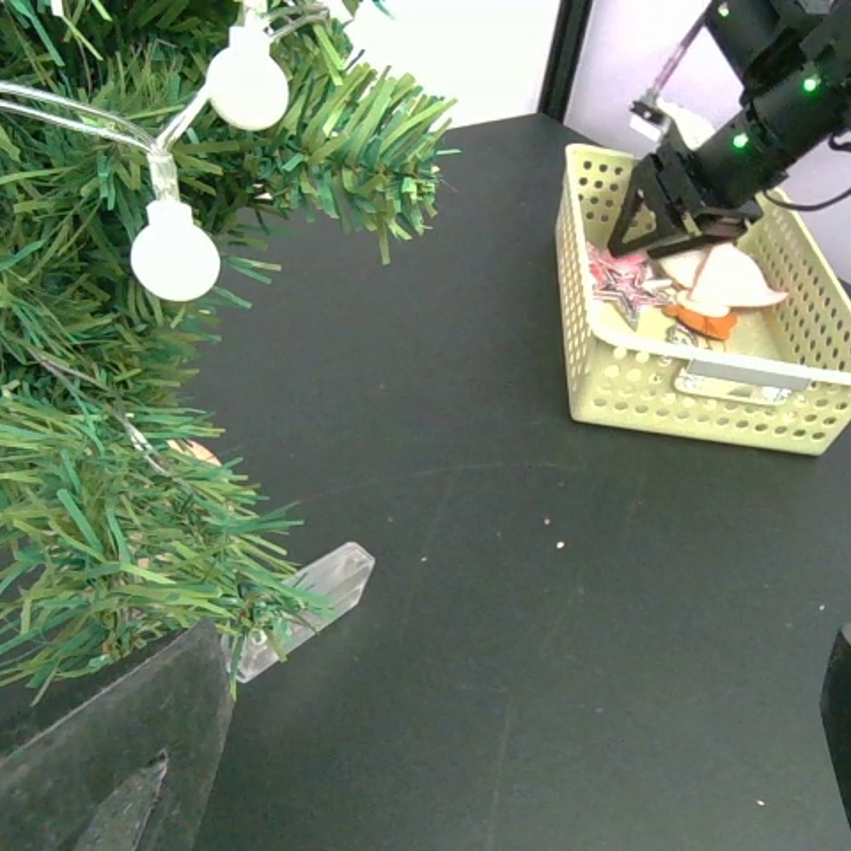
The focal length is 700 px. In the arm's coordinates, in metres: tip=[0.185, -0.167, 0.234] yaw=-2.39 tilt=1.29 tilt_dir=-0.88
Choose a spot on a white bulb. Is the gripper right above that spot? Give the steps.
White bulb: at (176, 261)
Going straight down, the gripper lands: below the image
Offset right in the image ≈ -0.072 m
Offset up in the image ≈ 0.071 m
Image right, in the arm's axes = (cos(yaw), sin(yaw)) = (cos(-2.39), sin(-2.39)) = (-0.731, -0.683)
Image up, in the arm's axes = (-sin(yaw), cos(yaw)) = (0.683, -0.731)
Move = offset right * image right + offset up * image up = -0.072 * (-0.731, -0.683) + 0.071 * (0.683, -0.731) = (0.101, -0.003) m
Target = tip + move = (0.185, -0.167) + (0.101, -0.003) = (0.286, -0.170) m
Length of the move = sqrt(0.101^2 + (-0.003)^2) = 0.101 m
Lined up (within 0.02 m)? 0.101 >= 0.02, so no
